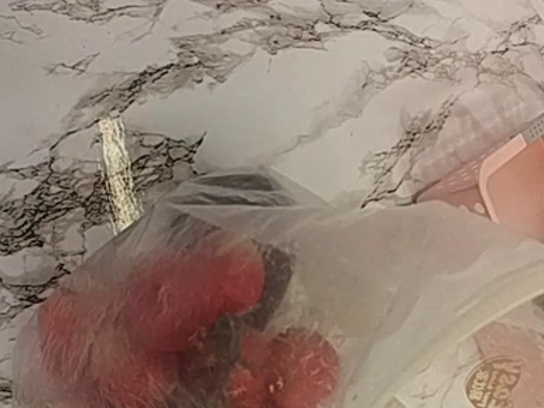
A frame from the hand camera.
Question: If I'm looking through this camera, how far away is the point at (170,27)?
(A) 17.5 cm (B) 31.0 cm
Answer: (B)

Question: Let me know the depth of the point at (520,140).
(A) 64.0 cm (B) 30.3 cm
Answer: (B)

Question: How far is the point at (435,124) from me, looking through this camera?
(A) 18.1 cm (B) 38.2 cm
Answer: (B)

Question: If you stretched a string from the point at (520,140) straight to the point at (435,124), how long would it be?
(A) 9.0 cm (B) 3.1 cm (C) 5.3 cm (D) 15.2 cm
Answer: (A)

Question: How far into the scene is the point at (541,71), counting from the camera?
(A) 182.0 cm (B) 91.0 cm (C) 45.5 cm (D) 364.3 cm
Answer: (C)

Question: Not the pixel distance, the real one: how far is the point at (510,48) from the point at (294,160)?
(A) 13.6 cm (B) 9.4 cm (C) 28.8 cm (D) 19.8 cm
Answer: (C)

